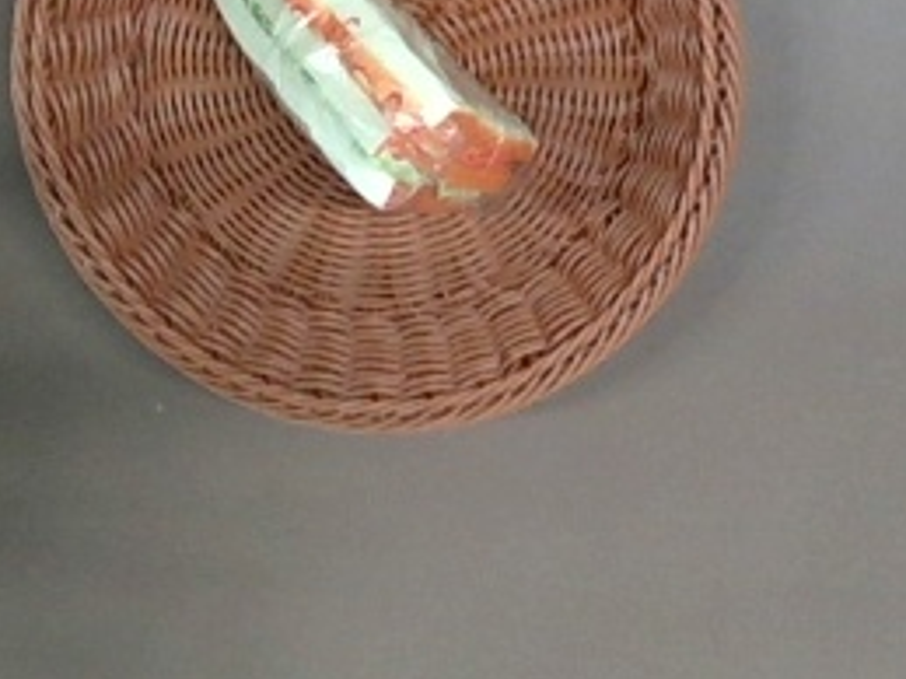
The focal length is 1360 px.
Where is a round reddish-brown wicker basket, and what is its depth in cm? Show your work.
Pixel: (131, 201)
Edges: (12, 68), (739, 68)
Apparent span = 739 − 12 = 727 px
True span ≈ 29.1 cm
Distance = focal length × true span ÷ apparent span = 1360 × 29.1 ÷ 727 = 54.4 cm
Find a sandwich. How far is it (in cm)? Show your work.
Pixel: (365, 68)
Edges: (300, 131), (406, 18)
Apparent span = √((406 − 300)² + (131 − 18)²) = 155 px
True span ≈ 5.7 cm
Distance = focal length × true span ÷ apparent span = 1360 × 5.7 ÷ 155 = 50.0 cm
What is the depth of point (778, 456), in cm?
63.6
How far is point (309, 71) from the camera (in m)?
0.51
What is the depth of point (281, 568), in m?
0.65
